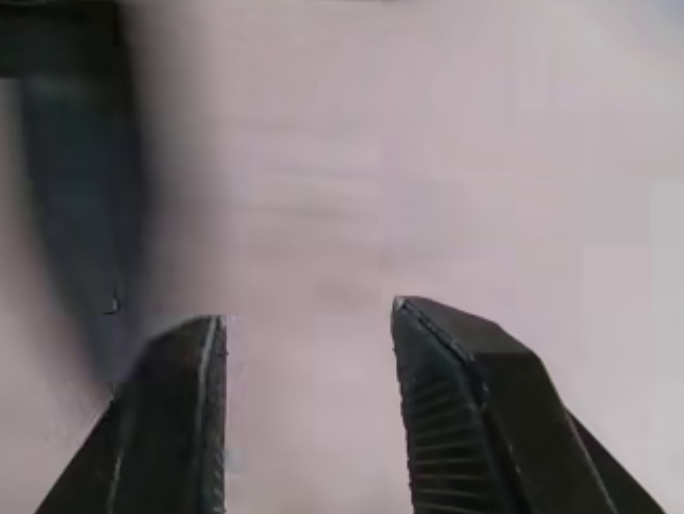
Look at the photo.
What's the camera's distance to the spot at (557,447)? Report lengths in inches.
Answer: 2.8 in
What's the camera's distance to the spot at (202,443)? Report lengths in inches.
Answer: 2.8 in
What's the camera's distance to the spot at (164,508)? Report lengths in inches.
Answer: 2.6 in
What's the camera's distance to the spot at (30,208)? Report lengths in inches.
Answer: 4.9 in
